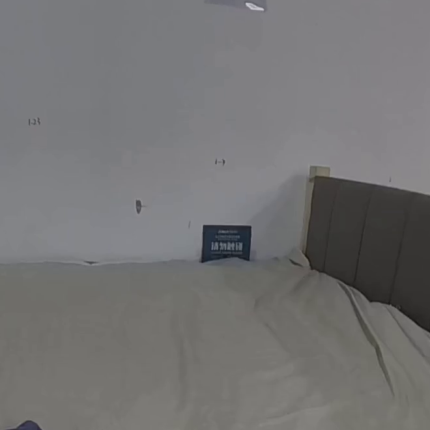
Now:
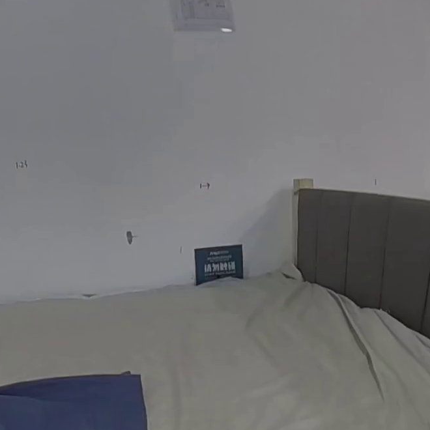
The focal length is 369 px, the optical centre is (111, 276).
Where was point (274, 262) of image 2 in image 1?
[282, 248]
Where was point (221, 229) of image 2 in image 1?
[231, 209]
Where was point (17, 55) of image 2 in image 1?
[40, 11]
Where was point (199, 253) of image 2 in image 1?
[207, 229]
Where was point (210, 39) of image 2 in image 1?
[239, 16]
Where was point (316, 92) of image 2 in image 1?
[340, 83]
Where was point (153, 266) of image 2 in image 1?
[159, 239]
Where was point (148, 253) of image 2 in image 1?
[155, 225]
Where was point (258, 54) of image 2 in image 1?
[287, 37]
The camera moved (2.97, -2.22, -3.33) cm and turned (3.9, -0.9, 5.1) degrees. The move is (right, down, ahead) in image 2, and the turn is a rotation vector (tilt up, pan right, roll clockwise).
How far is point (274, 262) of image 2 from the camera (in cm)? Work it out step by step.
In image 1: (282, 248)
Lens distortion: too large to triangulate
Depth ≈ 126.8 cm
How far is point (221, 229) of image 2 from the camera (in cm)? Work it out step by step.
In image 1: (231, 209)
Lens distortion: too large to triangulate
Depth ≈ 124.0 cm
